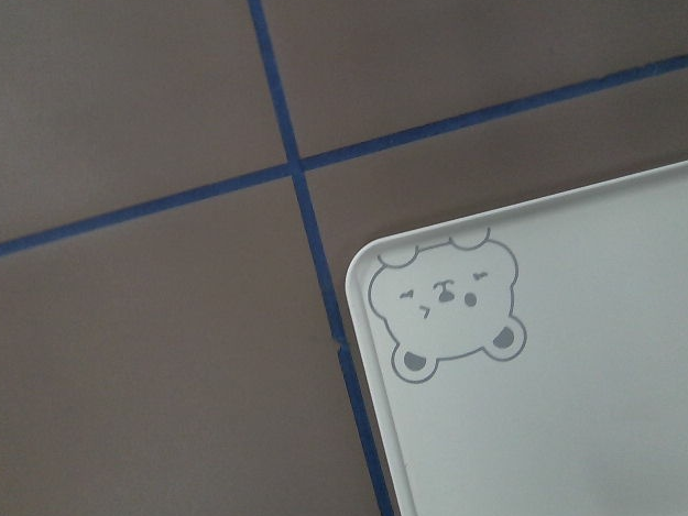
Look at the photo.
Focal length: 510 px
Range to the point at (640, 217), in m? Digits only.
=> 0.378
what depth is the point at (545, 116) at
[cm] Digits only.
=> 38.0
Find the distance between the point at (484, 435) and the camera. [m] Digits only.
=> 0.380
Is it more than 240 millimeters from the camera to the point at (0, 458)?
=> yes
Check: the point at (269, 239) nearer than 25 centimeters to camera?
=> no
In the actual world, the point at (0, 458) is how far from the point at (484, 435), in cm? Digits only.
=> 37.0
